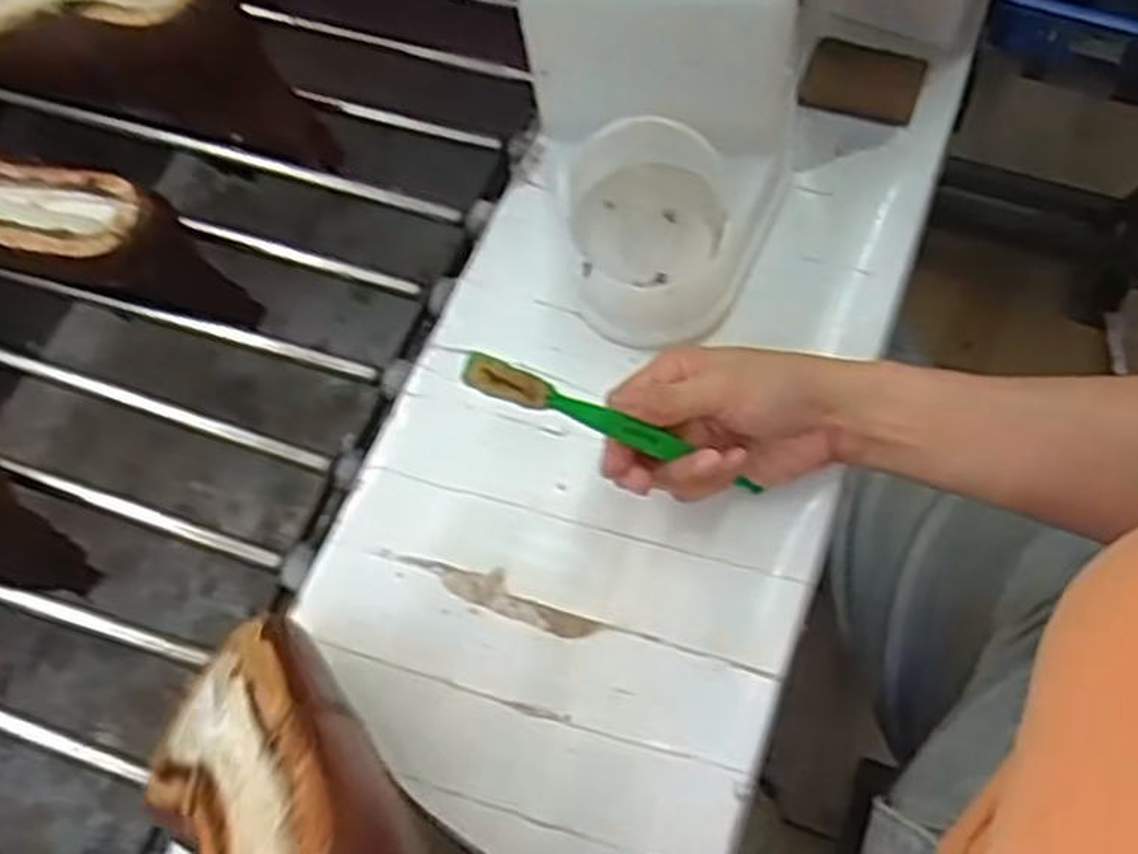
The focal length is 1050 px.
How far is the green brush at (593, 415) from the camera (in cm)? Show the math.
Edge pixels: (463, 366), (690, 455)
True size across the view ≈ 11.0 cm
Size in the image = √((690 − 463)² + (455 − 366)²) = 244 px
Distance from the camera = focal length × true size ÷ size in the image = 1050 × 11.0 ÷ 244 = 47.3 cm
